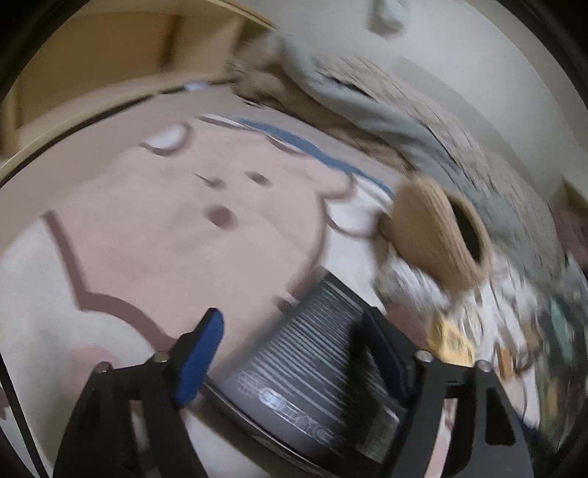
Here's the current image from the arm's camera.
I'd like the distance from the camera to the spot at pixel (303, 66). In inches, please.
Roughly 16.3 inches
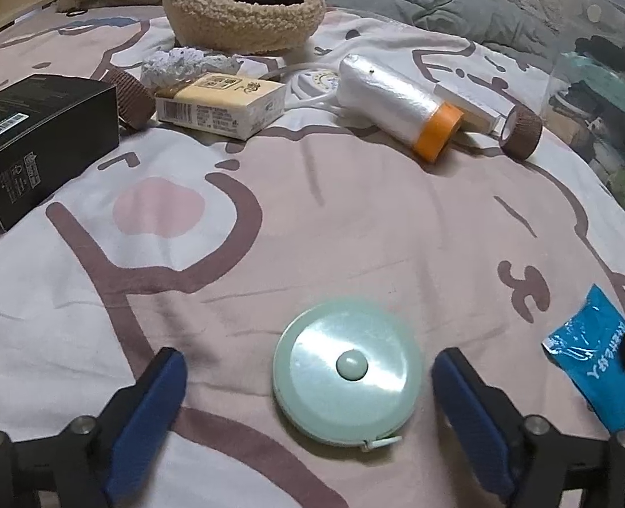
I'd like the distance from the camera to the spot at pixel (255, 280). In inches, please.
Roughly 5.3 inches
